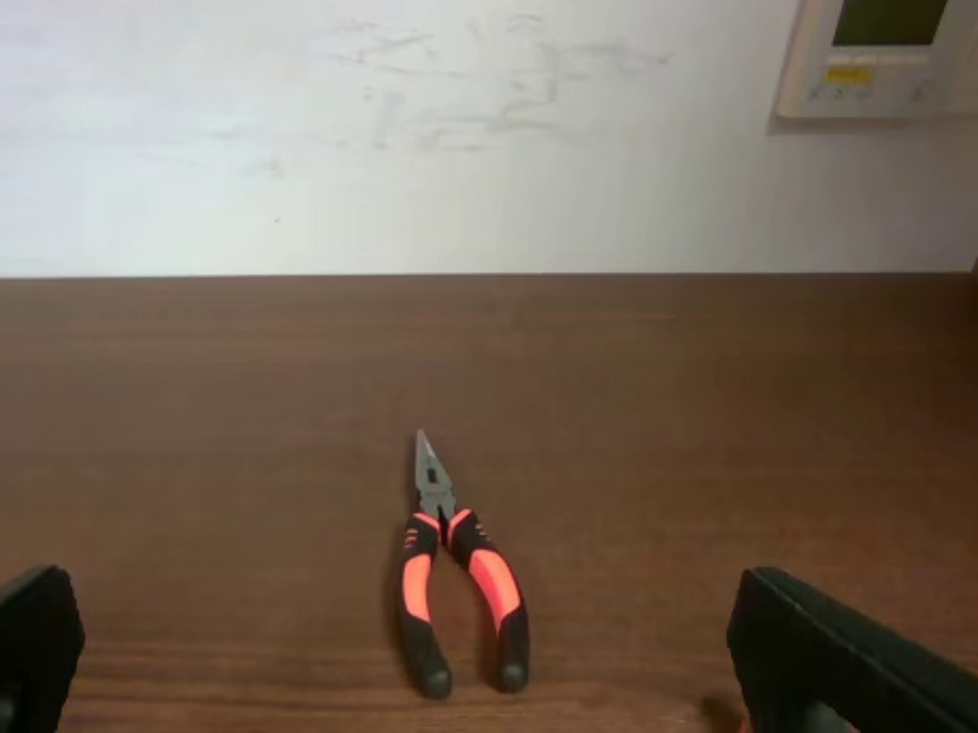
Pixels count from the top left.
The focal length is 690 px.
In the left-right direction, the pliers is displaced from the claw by 24 mm right.
